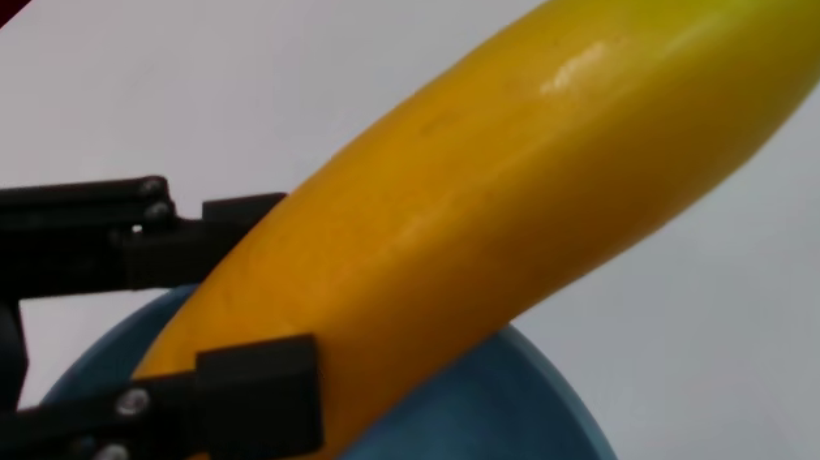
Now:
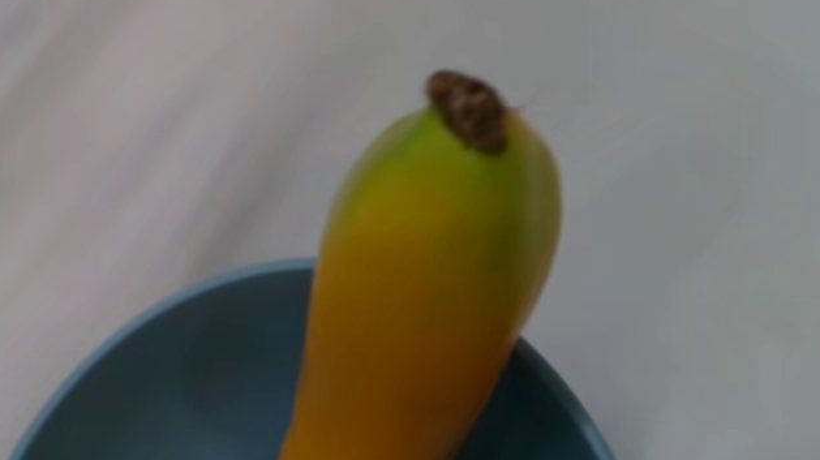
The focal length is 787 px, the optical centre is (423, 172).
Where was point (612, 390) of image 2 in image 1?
out of view
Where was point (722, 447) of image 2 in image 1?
out of view
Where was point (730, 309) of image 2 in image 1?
out of view
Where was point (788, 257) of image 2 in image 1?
out of view
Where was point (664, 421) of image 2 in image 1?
out of view
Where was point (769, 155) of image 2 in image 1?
out of view
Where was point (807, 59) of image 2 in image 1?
out of view
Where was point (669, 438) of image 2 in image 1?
out of view
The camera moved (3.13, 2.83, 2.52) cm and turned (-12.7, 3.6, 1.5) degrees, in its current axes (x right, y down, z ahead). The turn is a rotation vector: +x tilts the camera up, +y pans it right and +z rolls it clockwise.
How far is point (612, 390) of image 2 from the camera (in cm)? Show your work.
In image 1: out of view, so can't triangulate
Estimated depth ≈ 24.8 cm
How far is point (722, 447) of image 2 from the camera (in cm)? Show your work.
In image 1: out of view, so can't triangulate
Estimated depth ≈ 23.4 cm
